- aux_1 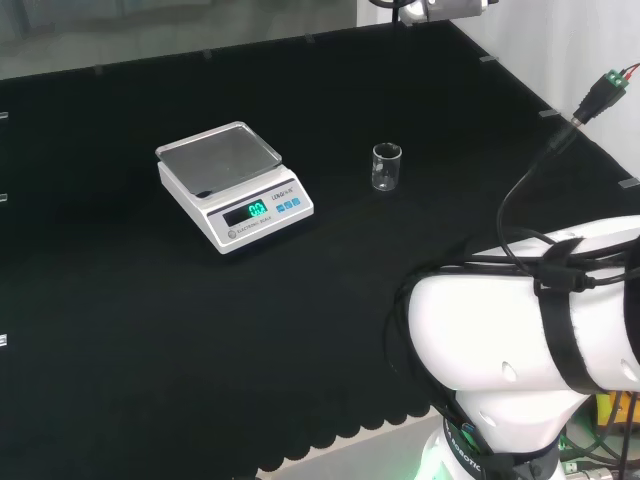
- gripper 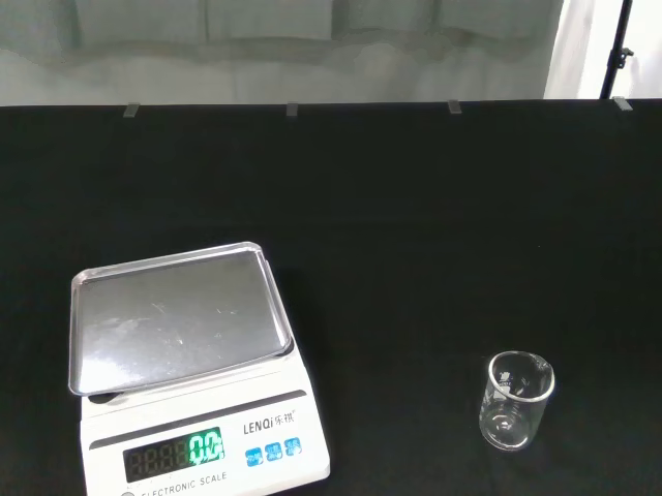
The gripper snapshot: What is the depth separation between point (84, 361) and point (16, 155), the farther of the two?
37.1 centimeters

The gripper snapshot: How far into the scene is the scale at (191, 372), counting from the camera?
53.7 centimeters

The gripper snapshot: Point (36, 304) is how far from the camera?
68.7 centimeters

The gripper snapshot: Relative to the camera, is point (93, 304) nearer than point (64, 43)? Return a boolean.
True

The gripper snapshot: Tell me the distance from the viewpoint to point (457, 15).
111.8 centimeters

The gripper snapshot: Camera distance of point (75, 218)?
80.5 centimeters

